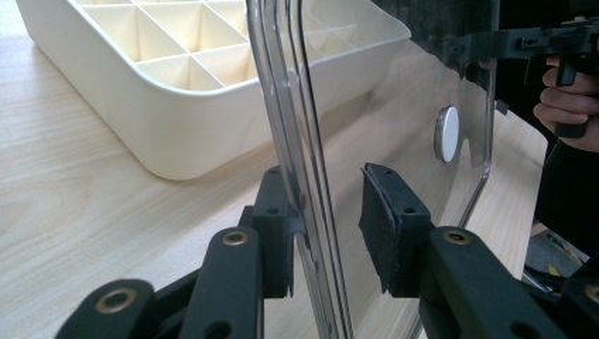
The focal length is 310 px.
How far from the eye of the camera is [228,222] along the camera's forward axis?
7.45 inches

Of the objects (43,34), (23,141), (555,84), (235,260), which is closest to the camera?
(235,260)

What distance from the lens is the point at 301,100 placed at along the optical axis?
0.229 feet

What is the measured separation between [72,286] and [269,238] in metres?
0.12

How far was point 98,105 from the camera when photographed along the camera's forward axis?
0.633 ft

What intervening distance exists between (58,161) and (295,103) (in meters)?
0.17

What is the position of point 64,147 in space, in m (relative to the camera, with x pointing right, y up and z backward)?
(-0.139, 0.013, -0.181)

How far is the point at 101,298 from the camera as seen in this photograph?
53 millimetres

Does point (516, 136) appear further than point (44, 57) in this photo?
Yes

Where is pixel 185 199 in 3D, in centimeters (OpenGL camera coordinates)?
(-6.9, -1.9, -18.8)

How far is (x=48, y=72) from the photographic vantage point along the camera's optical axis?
213 mm

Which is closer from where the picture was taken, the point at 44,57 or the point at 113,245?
the point at 113,245

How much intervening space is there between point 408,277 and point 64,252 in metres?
0.16

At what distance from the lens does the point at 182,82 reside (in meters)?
0.21

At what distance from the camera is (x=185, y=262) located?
16.5cm

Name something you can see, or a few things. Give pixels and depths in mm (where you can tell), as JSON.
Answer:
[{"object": "tray", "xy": [170, 133], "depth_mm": 157}, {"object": "lid", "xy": [394, 91]}]

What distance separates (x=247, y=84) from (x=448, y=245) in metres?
0.12

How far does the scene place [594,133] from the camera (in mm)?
302
